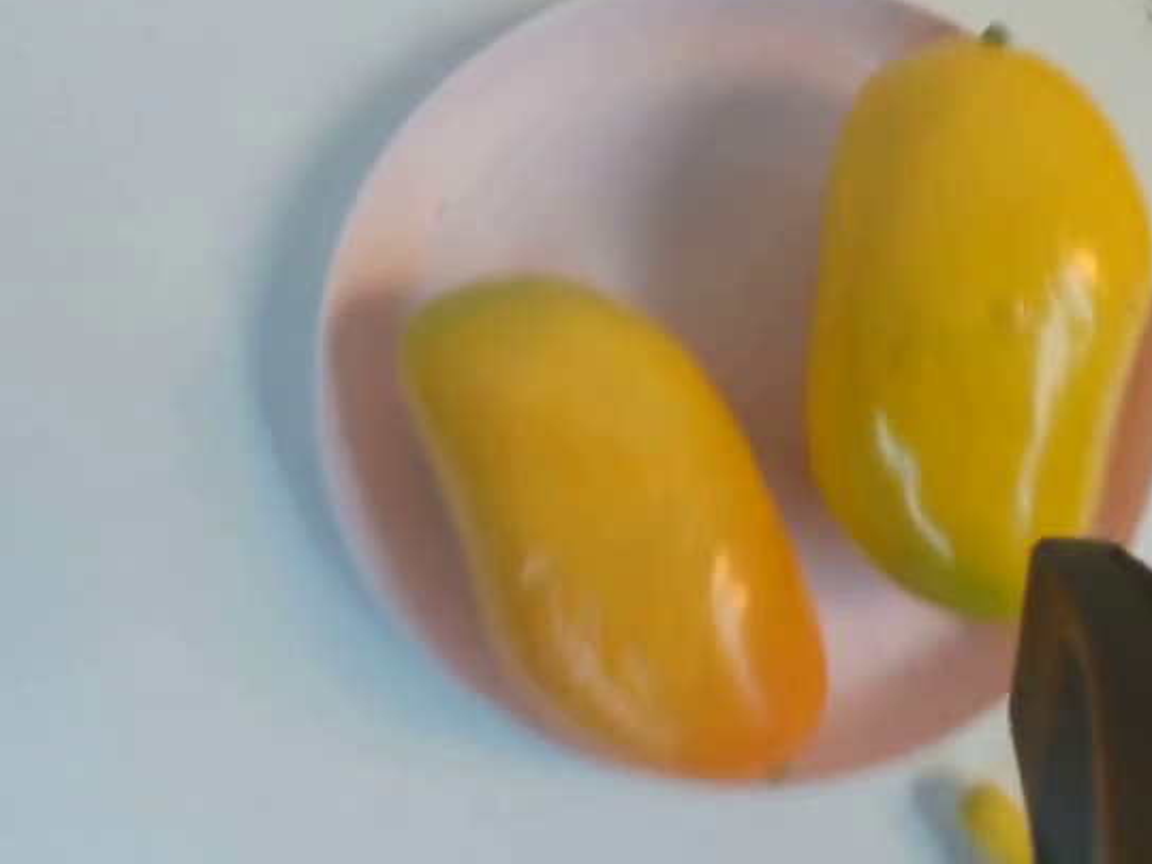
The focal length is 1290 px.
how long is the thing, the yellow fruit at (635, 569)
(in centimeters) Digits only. 10.7
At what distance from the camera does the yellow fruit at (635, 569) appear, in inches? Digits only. 9.9
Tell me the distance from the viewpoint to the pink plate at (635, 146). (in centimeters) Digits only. 31.5
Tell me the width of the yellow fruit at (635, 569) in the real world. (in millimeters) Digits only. 62
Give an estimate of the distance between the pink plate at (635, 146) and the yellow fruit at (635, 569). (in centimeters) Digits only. 11.3
